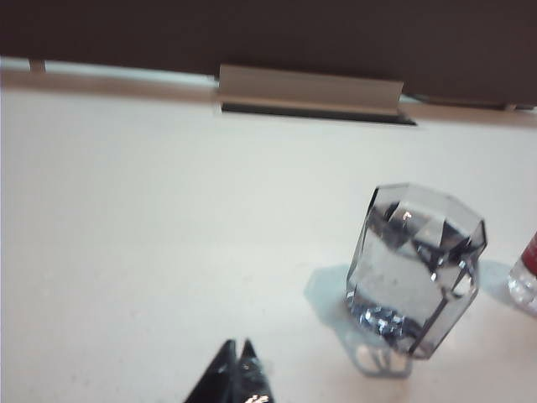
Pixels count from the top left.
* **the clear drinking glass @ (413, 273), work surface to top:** 4 inches
